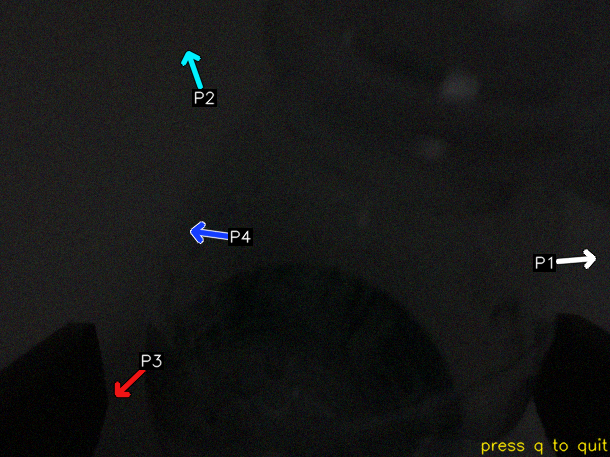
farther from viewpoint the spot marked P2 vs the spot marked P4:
The spot marked P2
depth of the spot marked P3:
7 in
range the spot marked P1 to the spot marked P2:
9 in
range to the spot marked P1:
10 in
